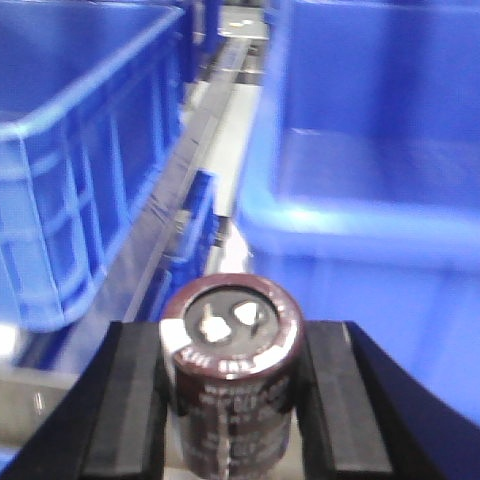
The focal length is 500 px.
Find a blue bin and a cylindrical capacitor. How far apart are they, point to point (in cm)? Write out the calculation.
Blue bin: pixel (395, 199), depth ≈ 55.8 cm
Cylindrical capacitor: pixel (230, 329), depth ≈ 9.9 cm
Offset across the image ≈ 18.7 cm
Depth offset = 55.8 − 9.9 = 45.9 cm
Straight-line distance = √(offset across the image² + depth offset²) = √(18.7² + 45.9²) = 49.6 cm
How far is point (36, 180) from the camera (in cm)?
32.0
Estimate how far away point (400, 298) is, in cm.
25.0
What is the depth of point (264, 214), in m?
0.231
